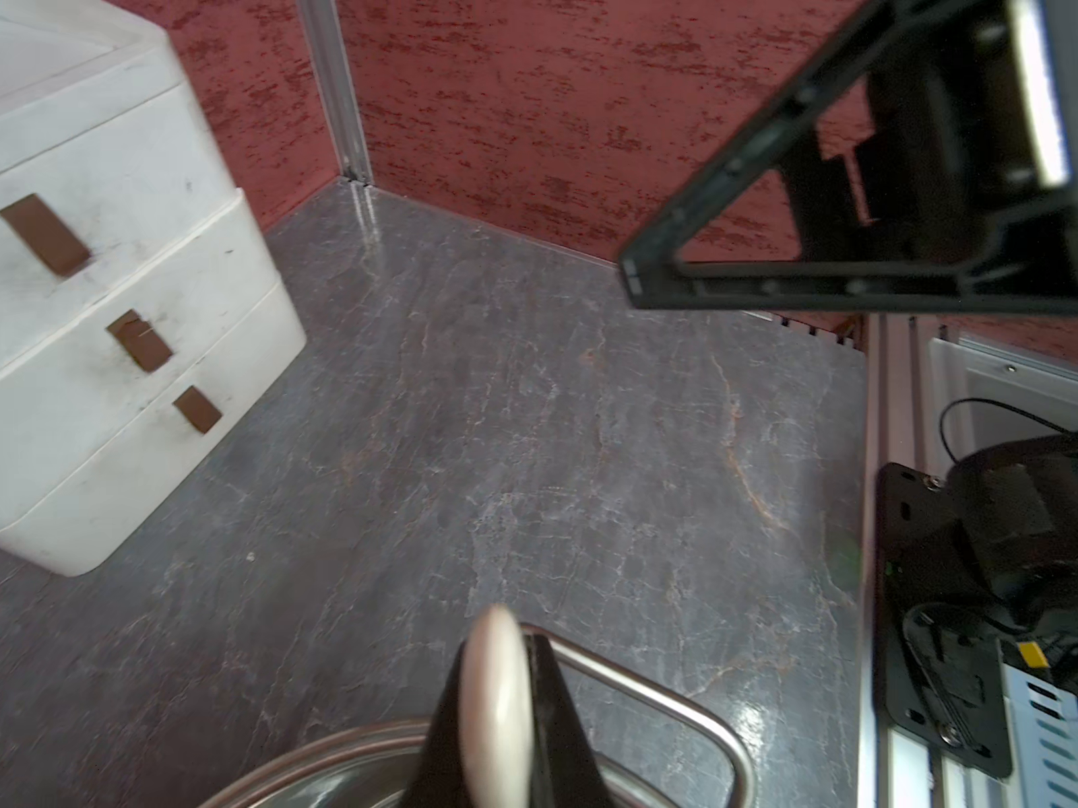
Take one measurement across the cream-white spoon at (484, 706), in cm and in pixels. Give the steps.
Real span ≈ 1.2 cm
Edge pixels: (457, 706), (531, 706)
Apparent span = 531 − 457 = 74 px
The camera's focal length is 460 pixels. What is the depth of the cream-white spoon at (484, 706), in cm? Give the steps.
Depth = focal length × real span ÷ apparent span = 460 × 1.2 ÷ 74 = 7.5 cm
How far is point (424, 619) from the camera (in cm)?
32.8
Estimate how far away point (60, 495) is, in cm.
30.4
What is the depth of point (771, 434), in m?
0.423
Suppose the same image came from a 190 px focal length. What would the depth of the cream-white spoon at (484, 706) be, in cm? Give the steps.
Depth = focal length × real span ÷ apparent span = 190 × 1.2 ÷ 74 = 3.1 cm
